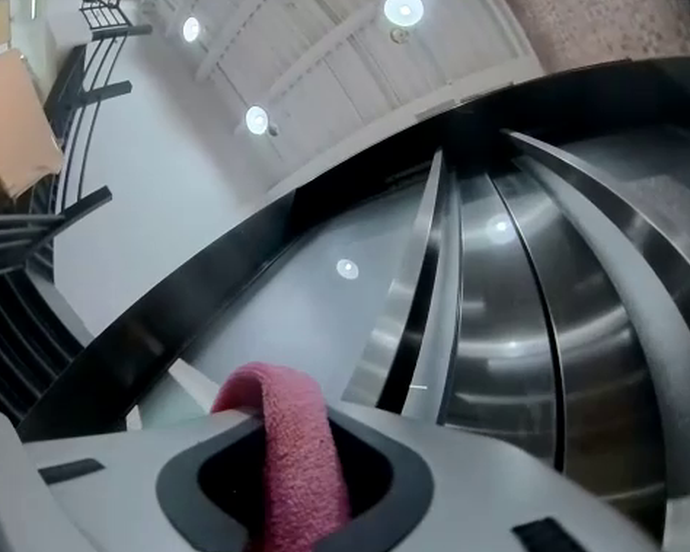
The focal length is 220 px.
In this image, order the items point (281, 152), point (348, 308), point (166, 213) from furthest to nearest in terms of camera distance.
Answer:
1. point (281, 152)
2. point (166, 213)
3. point (348, 308)

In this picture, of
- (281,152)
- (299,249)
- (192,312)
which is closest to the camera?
(192,312)

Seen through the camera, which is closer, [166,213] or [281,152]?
[166,213]

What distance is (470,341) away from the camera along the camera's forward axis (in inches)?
8.27

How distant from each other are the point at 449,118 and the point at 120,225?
4.45 metres

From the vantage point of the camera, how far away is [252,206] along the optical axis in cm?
462.2

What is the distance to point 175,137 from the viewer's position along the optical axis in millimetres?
3365

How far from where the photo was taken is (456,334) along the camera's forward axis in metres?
0.23

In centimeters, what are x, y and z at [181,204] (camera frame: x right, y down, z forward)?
(-303.7, -141.7, 334.7)

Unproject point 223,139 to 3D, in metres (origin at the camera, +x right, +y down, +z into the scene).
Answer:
(-2.743, -3.326, 4.237)

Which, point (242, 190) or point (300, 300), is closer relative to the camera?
point (300, 300)

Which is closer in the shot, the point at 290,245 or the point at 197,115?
the point at 290,245

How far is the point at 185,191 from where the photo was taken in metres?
3.46

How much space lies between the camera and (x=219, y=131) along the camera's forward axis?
416.3 centimetres

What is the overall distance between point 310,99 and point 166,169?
314.0 cm

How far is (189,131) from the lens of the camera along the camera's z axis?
3622mm

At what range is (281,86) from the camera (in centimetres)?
355.3

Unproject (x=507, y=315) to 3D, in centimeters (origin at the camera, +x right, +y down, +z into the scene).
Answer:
(17.4, 3.9, 21.3)

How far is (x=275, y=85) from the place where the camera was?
11.647 ft

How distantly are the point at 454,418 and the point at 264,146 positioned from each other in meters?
5.72

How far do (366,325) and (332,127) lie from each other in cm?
454.8

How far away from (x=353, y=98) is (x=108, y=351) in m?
4.63

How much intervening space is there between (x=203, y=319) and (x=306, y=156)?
4.57m
